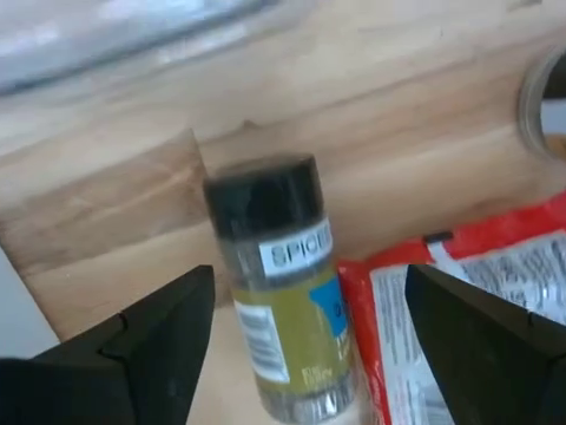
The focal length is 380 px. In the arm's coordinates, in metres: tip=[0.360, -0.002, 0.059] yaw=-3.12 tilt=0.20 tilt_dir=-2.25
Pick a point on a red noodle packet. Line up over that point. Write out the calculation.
Red noodle packet: pixel (527, 272)
Going straight down, the gripper lands at: (300, 256)
Gap right in the picture: about 0.101 m
Gap up in the picture: about -0.014 m
Picture right, in the arm's axes = (cos(yaw), sin(yaw)) = (cos(-3.12), sin(-3.12)) = (-1.000, -0.022)
Picture up, in the arm's axes = (-sin(yaw), cos(yaw)) = (0.022, -1.000)
Move = gap right * picture right + gap up * picture up = 0.101 * (-1.000, -0.022) + (-0.014) * (0.022, -1.000) = (-0.101, 0.012) m
New position = tip + move = (0.360, -0.002) + (-0.101, 0.012) = (0.259, 0.010) m
Distance to move = sqrt((-0.101)^2 + 0.012^2) = 0.102 m
Lined up before moving (within 0.02 m)? 0.102 >= 0.02, so no
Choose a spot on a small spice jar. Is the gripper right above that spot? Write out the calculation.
Small spice jar: pixel (282, 294)
Going straight down, the gripper lands at: (300, 256)
Gap right in the picture: about -0.006 m
Gap up in the picture: about -0.014 m
Picture right, in the arm's axes = (cos(yaw), sin(yaw)) = (cos(-3.12), sin(-3.12)) = (-1.000, -0.022)
Picture up, in the arm's axes = (-sin(yaw), cos(yaw)) = (0.022, -1.000)
Move = gap right * picture right + gap up * picture up = -0.006 * (-1.000, -0.022) + (-0.014) * (0.022, -1.000) = (0.006, 0.014) m
New position = tip + move = (0.360, -0.002) + (0.006, 0.014) = (0.366, 0.012) m
Distance to move = sqrt(0.006^2 + 0.014^2) = 0.015 m
Lined up (within 0.02 m)? 0.015 < 0.02, so yes
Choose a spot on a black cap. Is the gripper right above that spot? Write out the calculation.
Black cap: pixel (261, 202)
Going straight down, the gripper lands at: (300, 256)
Gap right in the picture: about -0.014 m
Gap up in the picture: about 0.019 m
Picture right, in the arm's axes = (cos(yaw), sin(yaw)) = (cos(-3.12), sin(-3.12)) = (-1.000, -0.022)
Picture up, in the arm's axes = (-sin(yaw), cos(yaw)) = (0.022, -1.000)
Move = gap right * picture right + gap up * picture up = -0.014 * (-1.000, -0.022) + 0.019 * (0.022, -1.000) = (0.014, -0.019) m
New position = tip + move = (0.360, -0.002) + (0.014, -0.019) = (0.374, -0.021) m
Distance to move = sqrt(0.014^2 + (-0.019)^2) = 0.024 m
Lined up (within 0.02 m)? 0.024 >= 0.02, so no
